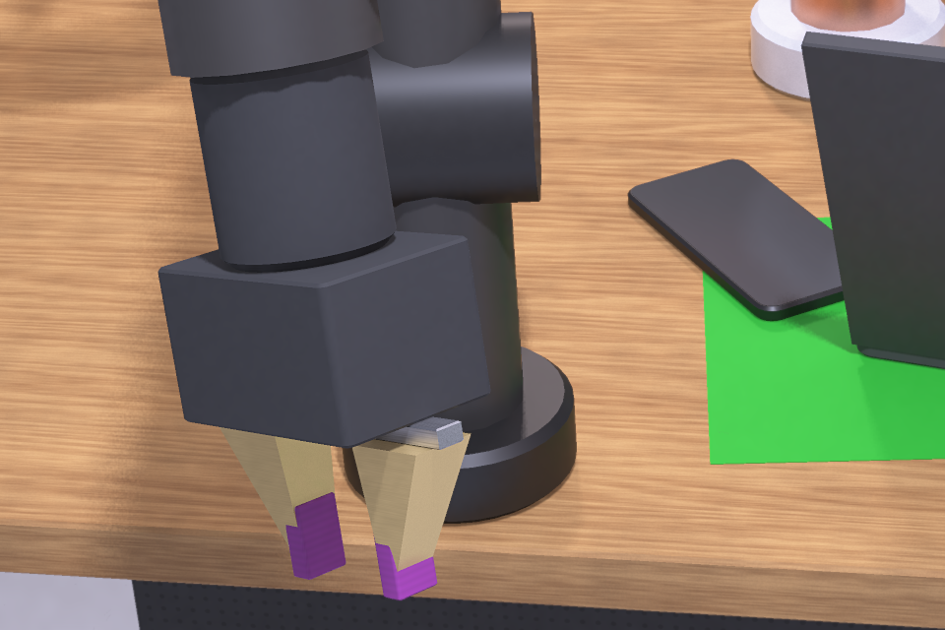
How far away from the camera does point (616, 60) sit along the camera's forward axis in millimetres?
1532

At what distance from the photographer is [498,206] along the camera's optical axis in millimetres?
1107

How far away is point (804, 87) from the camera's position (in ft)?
4.805

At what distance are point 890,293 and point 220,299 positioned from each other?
1.693 feet

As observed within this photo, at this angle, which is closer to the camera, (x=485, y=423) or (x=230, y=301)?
(x=230, y=301)

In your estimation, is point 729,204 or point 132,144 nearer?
point 729,204

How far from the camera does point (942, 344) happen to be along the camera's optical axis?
121.6 cm

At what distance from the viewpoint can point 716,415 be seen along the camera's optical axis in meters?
1.209

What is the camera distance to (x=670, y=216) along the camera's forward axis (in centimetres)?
135.4

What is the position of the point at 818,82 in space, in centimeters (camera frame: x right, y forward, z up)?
(14.1, 109.7, 9.5)

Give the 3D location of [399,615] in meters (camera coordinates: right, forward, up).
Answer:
(-0.063, 2.315, -0.259)

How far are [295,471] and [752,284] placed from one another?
541mm

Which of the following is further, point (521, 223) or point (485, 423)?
point (521, 223)

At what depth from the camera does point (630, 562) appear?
112.5 cm

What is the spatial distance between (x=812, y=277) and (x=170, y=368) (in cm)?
31.0

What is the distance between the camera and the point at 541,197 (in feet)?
4.586

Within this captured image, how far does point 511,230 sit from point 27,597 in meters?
1.562

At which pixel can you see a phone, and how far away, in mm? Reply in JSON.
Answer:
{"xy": [745, 237], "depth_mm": 1330}
